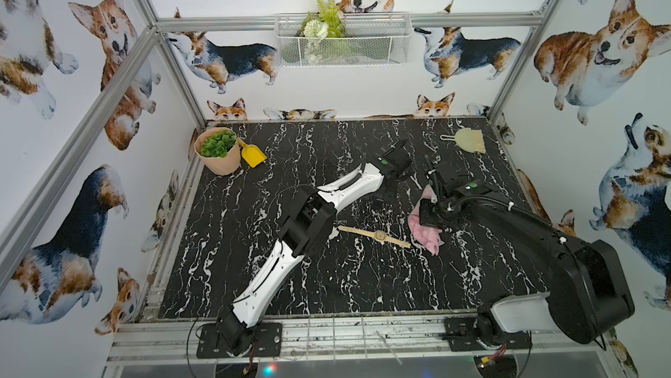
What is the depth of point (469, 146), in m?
1.149
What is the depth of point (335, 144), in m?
1.168
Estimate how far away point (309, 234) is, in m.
0.610
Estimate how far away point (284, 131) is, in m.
1.213
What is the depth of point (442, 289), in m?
0.831
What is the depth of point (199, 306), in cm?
80.6
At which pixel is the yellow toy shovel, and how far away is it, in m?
(251, 153), 1.120 m
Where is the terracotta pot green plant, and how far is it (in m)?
(219, 148), 0.967 m
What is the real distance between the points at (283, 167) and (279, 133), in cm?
16.4
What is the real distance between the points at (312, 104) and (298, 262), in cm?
72.6
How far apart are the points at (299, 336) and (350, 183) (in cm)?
42.6
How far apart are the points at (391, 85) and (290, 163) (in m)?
0.480
